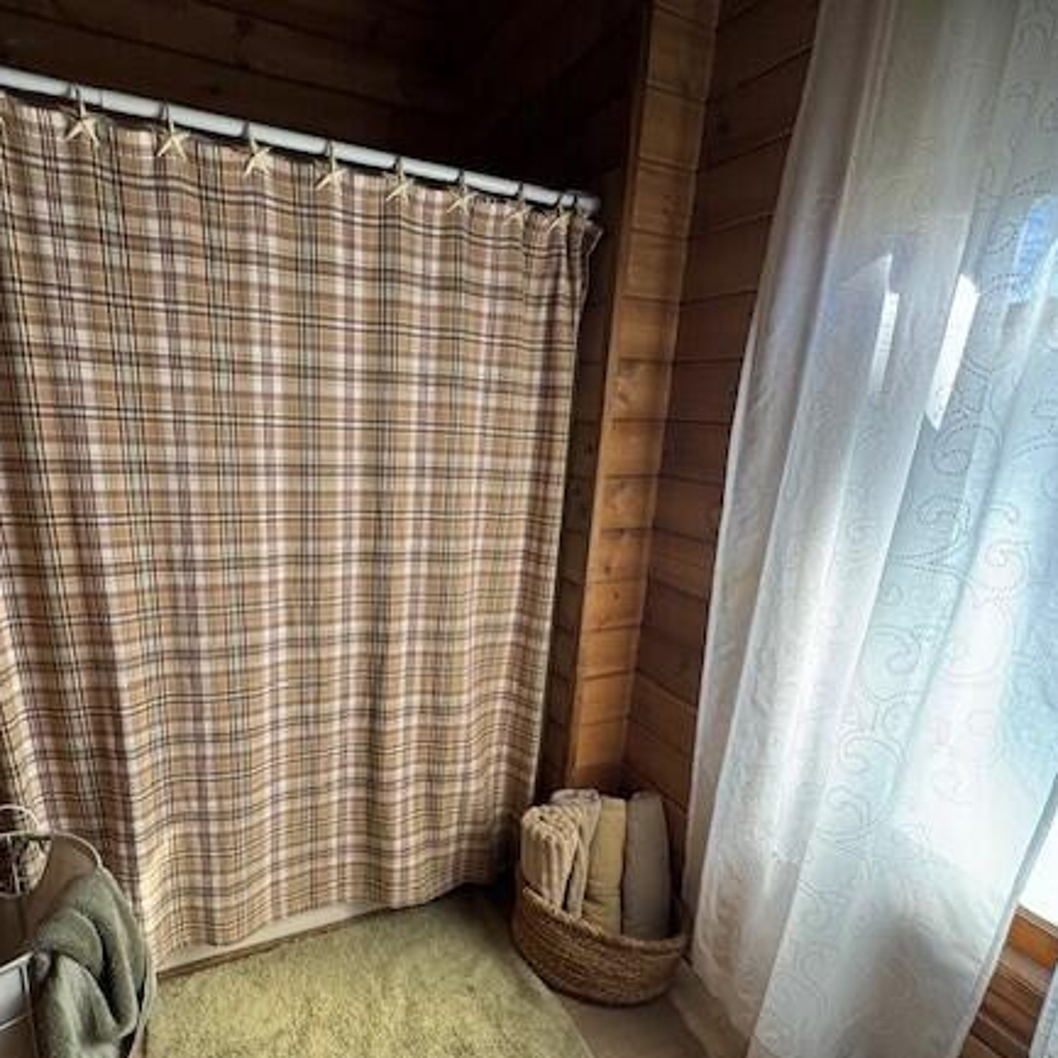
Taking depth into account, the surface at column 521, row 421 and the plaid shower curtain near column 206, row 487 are 0.8 m apart.
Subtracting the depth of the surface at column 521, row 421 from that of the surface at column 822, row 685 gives -0.4 m.
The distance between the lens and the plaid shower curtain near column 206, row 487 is 1.6 m.
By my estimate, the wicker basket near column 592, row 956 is 1.9 m from the camera.
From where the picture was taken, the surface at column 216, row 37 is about 2.0 m away.
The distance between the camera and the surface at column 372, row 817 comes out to 2.0 m.
